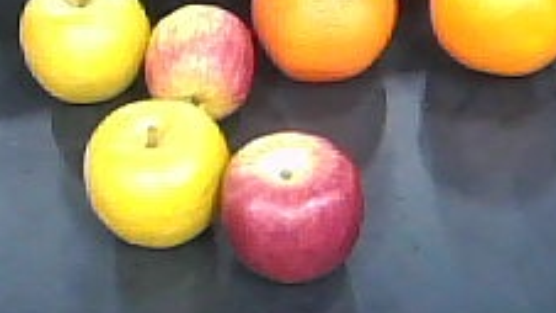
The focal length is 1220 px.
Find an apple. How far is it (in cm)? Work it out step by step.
Location: (289, 186)
Opposite edges: (292, 131), (292, 282)
Size in pixels = 282 − 131 = 151 px
Real size ≈ 7.9 cm
Distance = focal length × real size / size in pixels = 1220 × 7.9 / 151 = 63.8 cm
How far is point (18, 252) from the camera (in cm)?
68.5
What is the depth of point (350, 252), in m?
0.676
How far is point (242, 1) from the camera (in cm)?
82.4
